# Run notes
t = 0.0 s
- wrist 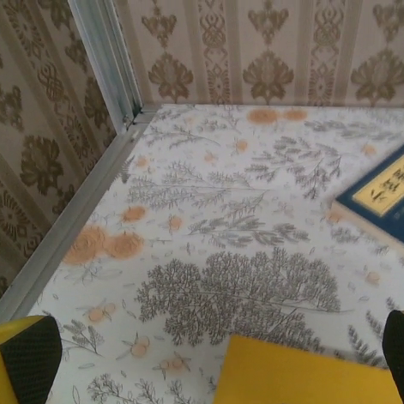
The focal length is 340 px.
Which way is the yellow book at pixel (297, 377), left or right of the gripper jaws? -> right
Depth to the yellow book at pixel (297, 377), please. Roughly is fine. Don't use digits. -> twenty centimetres
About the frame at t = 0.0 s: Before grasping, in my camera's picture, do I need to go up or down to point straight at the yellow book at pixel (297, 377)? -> down
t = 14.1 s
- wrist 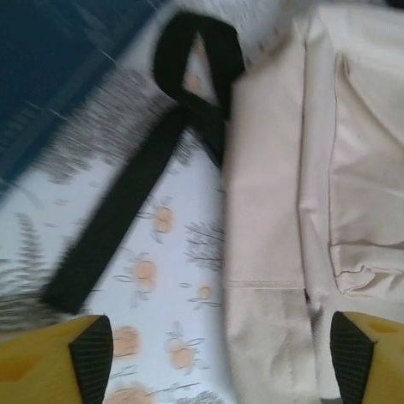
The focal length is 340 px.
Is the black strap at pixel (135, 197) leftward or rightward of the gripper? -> left
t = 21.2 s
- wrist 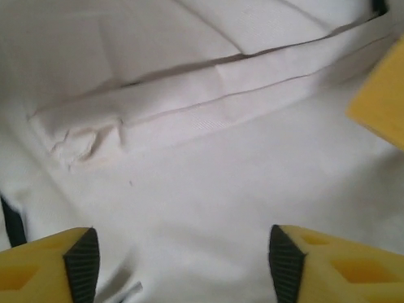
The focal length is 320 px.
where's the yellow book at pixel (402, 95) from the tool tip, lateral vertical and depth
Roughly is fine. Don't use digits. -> right: twelve centimetres, up: one centimetre, forward: nine centimetres
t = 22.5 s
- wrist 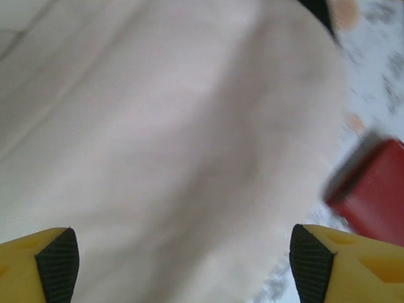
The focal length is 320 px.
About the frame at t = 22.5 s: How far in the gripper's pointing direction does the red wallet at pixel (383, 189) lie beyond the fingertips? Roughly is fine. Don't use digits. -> twelve centimetres
